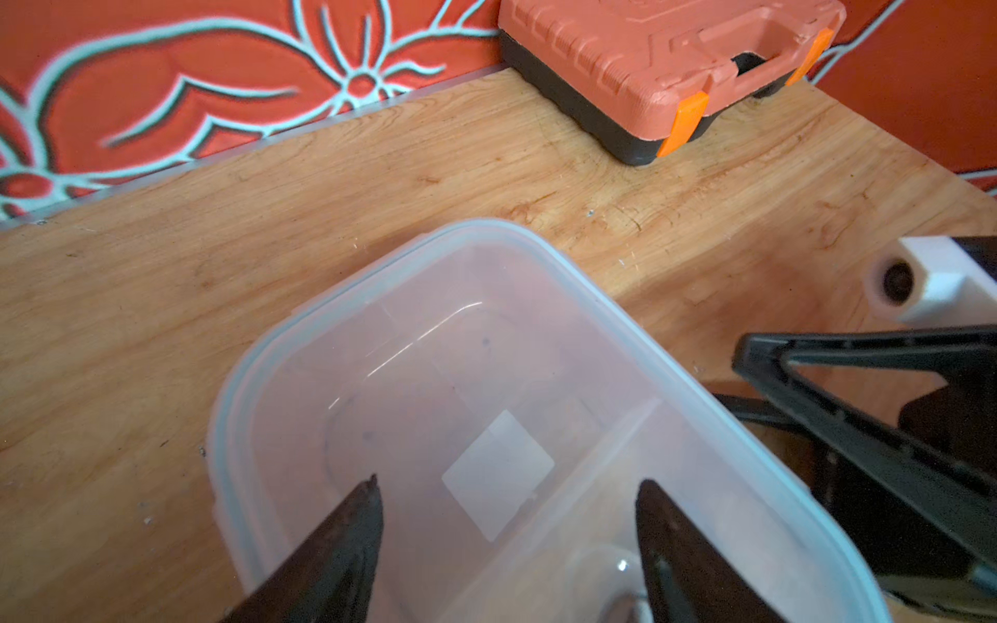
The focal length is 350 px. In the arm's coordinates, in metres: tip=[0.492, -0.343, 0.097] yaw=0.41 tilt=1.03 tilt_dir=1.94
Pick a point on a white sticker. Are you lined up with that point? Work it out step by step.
White sticker: at (493, 476)
Going straight down, the gripper lands at: (493, 513)
Gap right in the image ≈ 0.000 m
Gap up in the image ≈ 0.015 m
Image right, in the arm's axes = (cos(yaw), sin(yaw)) = (cos(0.41), sin(0.41)) = (0.917, 0.399)
Image up, in the arm's axes = (-sin(yaw), cos(yaw)) = (-0.399, 0.917)
Move = gap right × image right + gap up × image up = 0.000 × (0.917, 0.399) + 0.015 × (-0.399, 0.917) = (-0.006, 0.014) m
Target = tip + move = (0.492, -0.343) + (-0.006, 0.014) = (0.486, -0.329) m
Distance to move = √((-0.006)² + 0.014²) = 0.015 m
Lined up (within 0.02 m)? 0.015 < 0.02, so yes
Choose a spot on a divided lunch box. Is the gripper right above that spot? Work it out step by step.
Divided lunch box: at (465, 375)
Going straight down, the gripper lands at: (493, 513)
Gap right in the image ≈ -0.016 m
Gap up in the image ≈ 0.061 m
Image right, in the arm's axes = (cos(yaw), sin(yaw)) = (cos(0.41), sin(0.41)) = (0.917, 0.399)
Image up, in the arm's axes = (-sin(yaw), cos(yaw)) = (-0.399, 0.917)
Move = gap right × image right + gap up × image up = -0.016 × (0.917, 0.399) + 0.061 × (-0.399, 0.917) = (-0.039, 0.050) m
Target = tip + move = (0.492, -0.343) + (-0.039, 0.050) = (0.453, -0.293) m
Distance to move = √((-0.039)² + 0.050²) = 0.063 m
Lined up (within 0.02 m)? 0.063 ≥ 0.02, so no
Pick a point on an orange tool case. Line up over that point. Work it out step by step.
Orange tool case: at (642, 68)
Going straight down, the gripper lands at: (493, 513)
Gap right in the image ≈ 0.097 m
Gap up in the image ≈ 0.250 m
Image right, in the arm's axes = (cos(yaw), sin(yaw)) = (cos(0.41), sin(0.41)) = (0.917, 0.399)
Image up, in the arm's axes = (-sin(yaw), cos(yaw)) = (-0.399, 0.917)
Move = gap right × image right + gap up × image up = 0.097 × (0.917, 0.399) + 0.250 × (-0.399, 0.917) = (-0.011, 0.268) m
Target = tip + move = (0.492, -0.343) + (-0.011, 0.268) = (0.481, -0.075) m
Distance to move = √((-0.011)² + 0.268²) = 0.268 m
Already lined up (within 0.02 m)? 0.268 ≥ 0.02, so no
